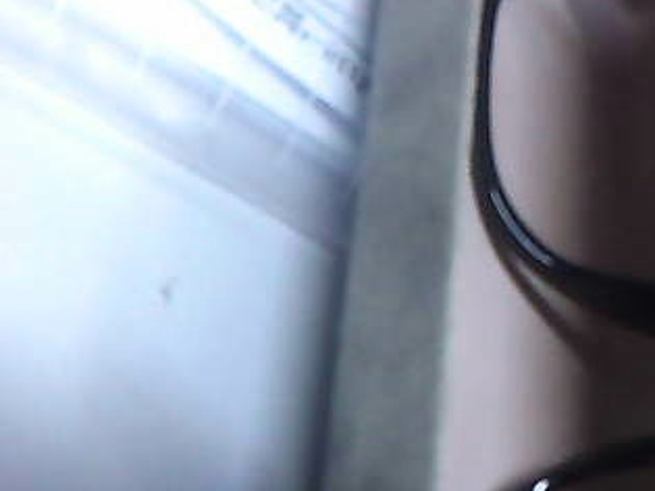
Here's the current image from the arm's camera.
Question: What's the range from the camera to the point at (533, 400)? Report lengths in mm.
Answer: 124 mm.

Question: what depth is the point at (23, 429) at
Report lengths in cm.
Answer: 10.5 cm.

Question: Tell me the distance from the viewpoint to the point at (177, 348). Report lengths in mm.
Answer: 114 mm.

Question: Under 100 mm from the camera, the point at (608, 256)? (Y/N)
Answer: N.

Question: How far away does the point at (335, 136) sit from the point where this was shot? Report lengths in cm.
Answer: 12.7 cm.

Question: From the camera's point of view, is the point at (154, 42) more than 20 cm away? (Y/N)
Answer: N.

